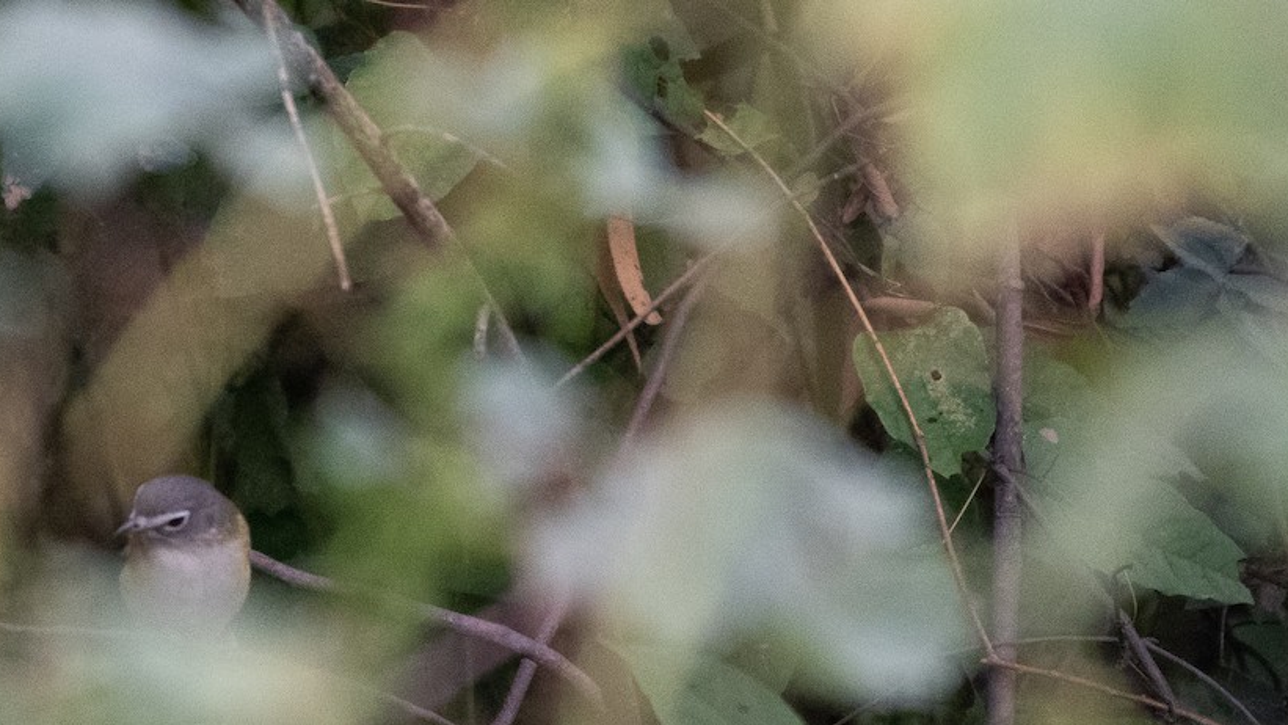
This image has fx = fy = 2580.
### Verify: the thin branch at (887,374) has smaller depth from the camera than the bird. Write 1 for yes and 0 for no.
1

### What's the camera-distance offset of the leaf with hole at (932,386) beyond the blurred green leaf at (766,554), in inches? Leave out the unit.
11.1

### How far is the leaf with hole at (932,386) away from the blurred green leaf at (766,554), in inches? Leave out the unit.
12.0

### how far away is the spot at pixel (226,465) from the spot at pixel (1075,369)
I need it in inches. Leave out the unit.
13.5

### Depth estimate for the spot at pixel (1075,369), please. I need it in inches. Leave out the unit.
35.1

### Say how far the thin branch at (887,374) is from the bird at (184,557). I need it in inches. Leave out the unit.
12.3

